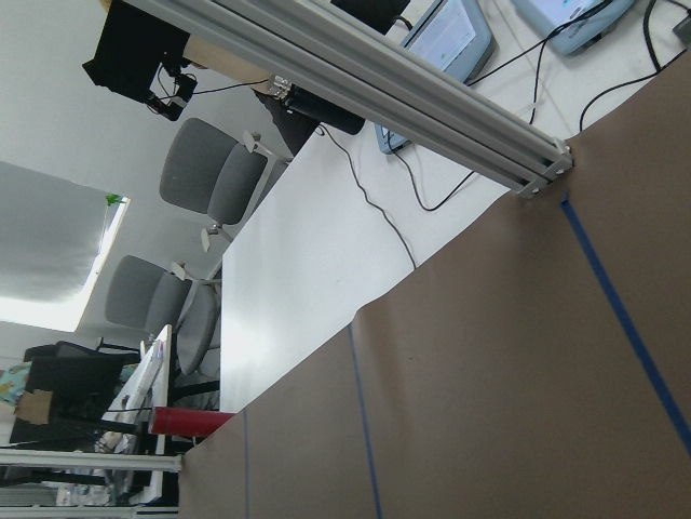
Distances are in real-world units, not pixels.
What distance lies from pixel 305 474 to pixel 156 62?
2.836ft

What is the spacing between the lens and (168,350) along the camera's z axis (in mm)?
2078

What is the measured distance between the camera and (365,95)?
41.8 cm

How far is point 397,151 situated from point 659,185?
59.5cm

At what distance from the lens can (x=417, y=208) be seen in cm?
90.6

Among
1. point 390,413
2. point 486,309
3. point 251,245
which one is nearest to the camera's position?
point 486,309

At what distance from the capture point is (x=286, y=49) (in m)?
0.38

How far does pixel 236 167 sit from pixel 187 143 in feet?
0.80

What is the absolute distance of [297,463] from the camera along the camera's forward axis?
84.2 cm

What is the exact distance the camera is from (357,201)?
1083 mm

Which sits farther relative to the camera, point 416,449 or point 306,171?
point 306,171

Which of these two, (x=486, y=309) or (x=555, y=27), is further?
(x=555, y=27)

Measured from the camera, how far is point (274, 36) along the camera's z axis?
1.203 feet

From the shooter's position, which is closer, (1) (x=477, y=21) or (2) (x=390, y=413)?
(2) (x=390, y=413)

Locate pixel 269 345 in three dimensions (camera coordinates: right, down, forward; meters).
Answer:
(-0.198, 0.224, 1.277)

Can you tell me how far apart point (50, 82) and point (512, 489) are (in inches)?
108.31

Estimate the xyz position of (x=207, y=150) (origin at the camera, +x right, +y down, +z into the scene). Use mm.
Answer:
(-653, -502, 2347)

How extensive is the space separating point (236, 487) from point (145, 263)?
2.16m

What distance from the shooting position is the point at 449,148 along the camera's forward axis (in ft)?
1.58

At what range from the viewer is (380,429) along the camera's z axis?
2.250ft

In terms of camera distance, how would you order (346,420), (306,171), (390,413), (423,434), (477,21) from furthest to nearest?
(306,171) > (477,21) > (346,420) > (390,413) > (423,434)

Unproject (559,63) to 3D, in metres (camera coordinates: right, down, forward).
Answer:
(0.304, -0.277, 0.711)

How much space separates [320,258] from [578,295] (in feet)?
2.40
